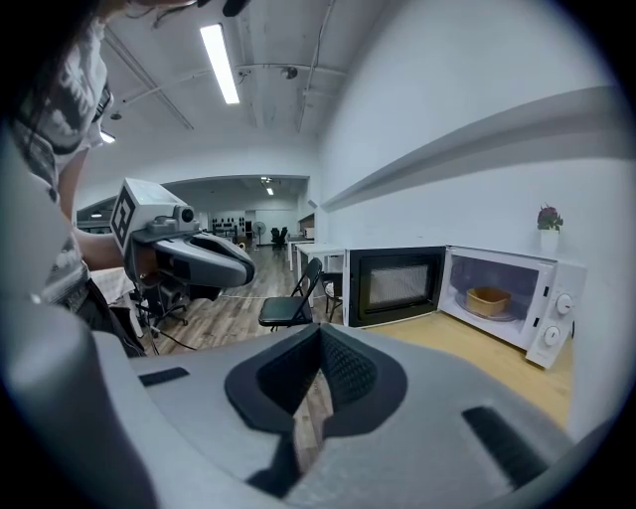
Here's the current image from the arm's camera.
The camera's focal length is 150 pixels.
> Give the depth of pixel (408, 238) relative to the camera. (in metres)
Pixel (408, 238) sits about 0.996 m away.
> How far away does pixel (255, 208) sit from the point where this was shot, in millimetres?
It's roughly 4395 mm from the lens.
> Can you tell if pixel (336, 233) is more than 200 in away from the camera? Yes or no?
no
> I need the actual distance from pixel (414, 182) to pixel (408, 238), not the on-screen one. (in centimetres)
Roughly 40.0 cm in a straight line.
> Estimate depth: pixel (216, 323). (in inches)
The camera is 54.1 in from pixel (216, 323).
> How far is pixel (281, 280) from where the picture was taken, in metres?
Somewhere near 2.865 m.
